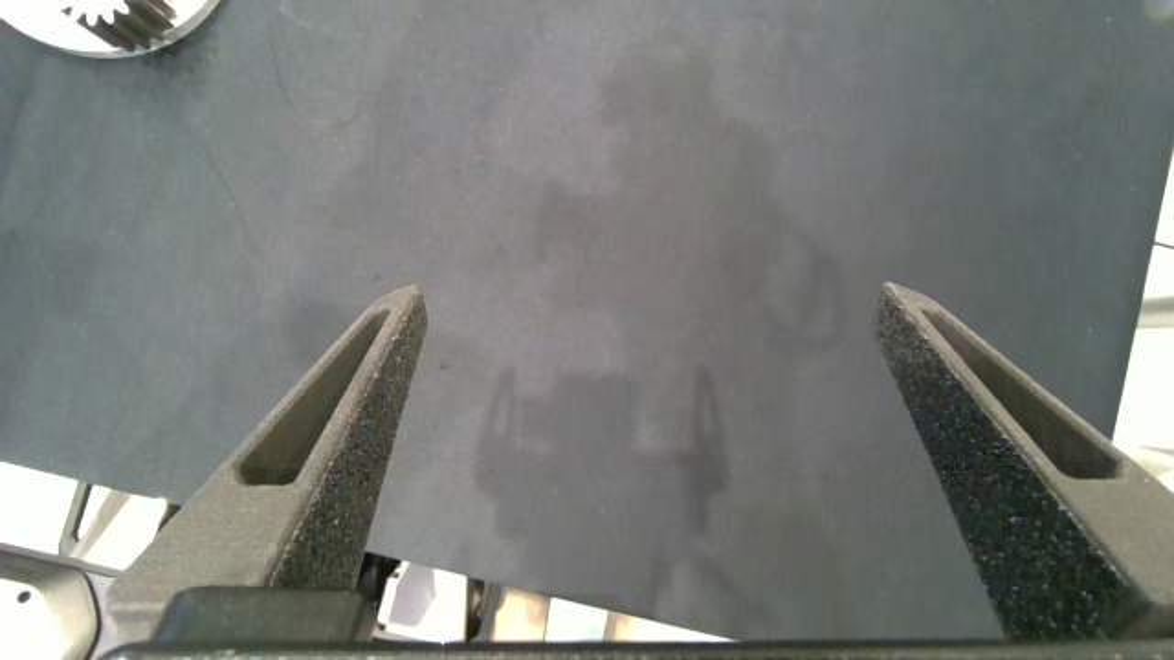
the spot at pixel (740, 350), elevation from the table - 0 cm.
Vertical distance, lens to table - 32 cm.
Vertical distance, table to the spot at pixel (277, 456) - 23 cm.
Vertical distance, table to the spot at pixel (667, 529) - 0 cm.
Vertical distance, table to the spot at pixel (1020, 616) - 24 cm.
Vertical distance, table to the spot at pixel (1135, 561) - 25 cm.
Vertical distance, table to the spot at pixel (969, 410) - 23 cm.
